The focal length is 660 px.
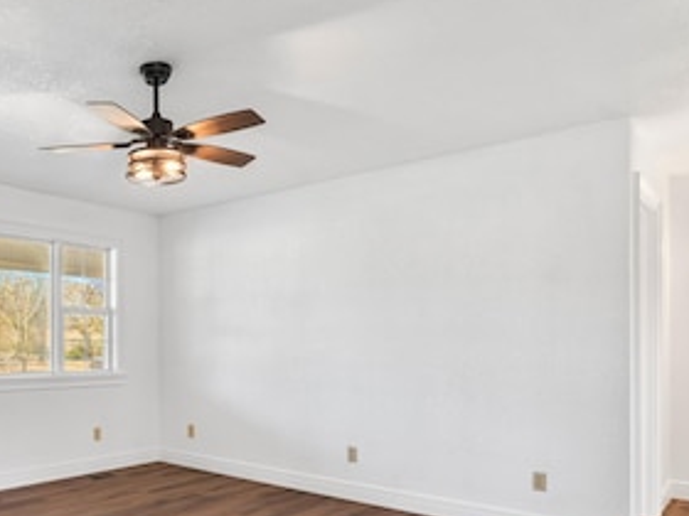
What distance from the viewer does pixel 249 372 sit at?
5.65 m

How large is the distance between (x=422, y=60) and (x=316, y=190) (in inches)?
90.4

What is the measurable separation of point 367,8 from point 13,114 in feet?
6.49

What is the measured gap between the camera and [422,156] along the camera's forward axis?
4.89 m

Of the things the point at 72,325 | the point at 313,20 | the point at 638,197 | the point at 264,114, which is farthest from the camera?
the point at 72,325

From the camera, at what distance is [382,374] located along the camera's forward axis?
16.5 feet

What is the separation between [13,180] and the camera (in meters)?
4.74

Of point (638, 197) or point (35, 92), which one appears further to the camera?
point (638, 197)

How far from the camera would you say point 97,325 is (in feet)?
18.9

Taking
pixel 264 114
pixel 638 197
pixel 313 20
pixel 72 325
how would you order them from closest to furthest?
pixel 313 20 → pixel 264 114 → pixel 638 197 → pixel 72 325

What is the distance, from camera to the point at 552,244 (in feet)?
14.9

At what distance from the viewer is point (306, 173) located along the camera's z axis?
5.13 metres

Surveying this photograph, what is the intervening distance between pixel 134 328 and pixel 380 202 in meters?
2.60

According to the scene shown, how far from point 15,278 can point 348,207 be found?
2750mm

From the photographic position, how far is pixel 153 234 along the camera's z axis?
6.32 meters

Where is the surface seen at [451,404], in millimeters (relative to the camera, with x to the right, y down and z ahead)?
(668, 1009, 4737)

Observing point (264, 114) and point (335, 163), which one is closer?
point (264, 114)

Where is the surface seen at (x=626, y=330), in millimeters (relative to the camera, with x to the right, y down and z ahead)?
(1508, 443, 4275)

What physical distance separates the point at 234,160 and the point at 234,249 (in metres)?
2.56

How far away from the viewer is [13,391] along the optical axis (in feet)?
15.6

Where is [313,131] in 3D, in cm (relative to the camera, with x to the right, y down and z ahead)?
(-23, -75, 414)

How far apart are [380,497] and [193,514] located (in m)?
1.39

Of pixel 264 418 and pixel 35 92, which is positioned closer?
pixel 35 92
